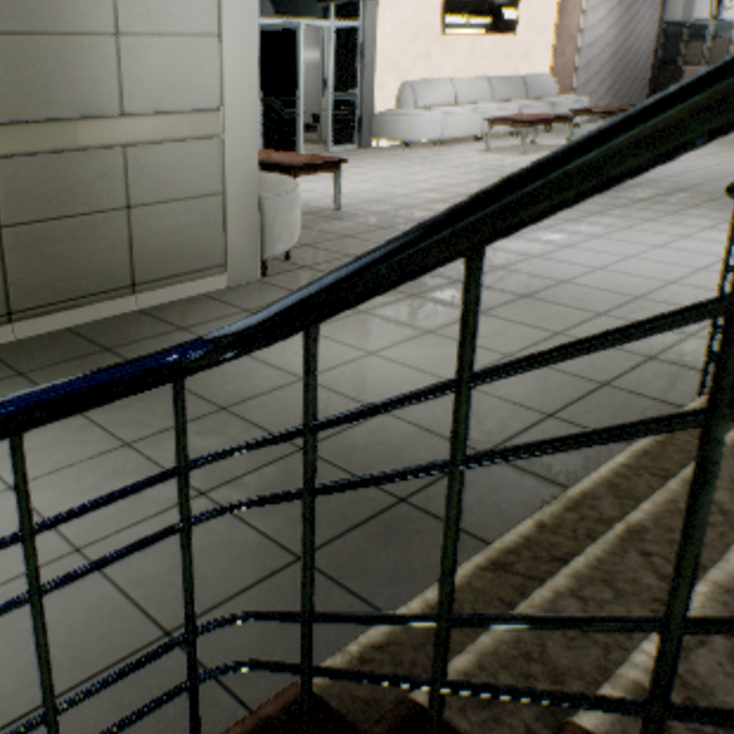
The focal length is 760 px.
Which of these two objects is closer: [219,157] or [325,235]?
[219,157]

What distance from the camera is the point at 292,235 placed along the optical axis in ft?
18.0

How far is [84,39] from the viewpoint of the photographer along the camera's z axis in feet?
12.6

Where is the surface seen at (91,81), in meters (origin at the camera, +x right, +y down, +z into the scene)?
(-1.54, -1.59, 3.93)

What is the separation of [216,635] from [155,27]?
138 inches

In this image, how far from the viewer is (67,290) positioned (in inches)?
165

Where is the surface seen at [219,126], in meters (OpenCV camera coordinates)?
(-0.96, -1.53, 4.62)

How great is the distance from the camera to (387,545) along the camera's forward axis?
8.18ft

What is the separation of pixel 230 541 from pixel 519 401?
1.64 metres

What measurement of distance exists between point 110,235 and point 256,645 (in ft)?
9.82

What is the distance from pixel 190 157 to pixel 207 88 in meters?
0.44

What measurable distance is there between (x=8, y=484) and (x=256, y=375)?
1.37 meters

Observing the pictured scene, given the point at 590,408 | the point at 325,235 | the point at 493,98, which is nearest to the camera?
the point at 590,408

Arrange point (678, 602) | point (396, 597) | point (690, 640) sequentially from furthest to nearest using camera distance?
point (396, 597)
point (690, 640)
point (678, 602)

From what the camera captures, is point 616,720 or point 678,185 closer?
point 616,720

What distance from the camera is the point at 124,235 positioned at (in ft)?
14.3

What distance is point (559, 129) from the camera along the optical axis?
16730 mm

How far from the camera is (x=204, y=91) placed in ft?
14.8

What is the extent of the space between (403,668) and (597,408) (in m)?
2.07

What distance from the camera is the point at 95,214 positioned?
4.18 metres

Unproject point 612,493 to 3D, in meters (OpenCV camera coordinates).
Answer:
(0.73, 0.38, 2.54)

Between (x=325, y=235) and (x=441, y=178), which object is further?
(x=441, y=178)

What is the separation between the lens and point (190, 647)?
152 centimetres
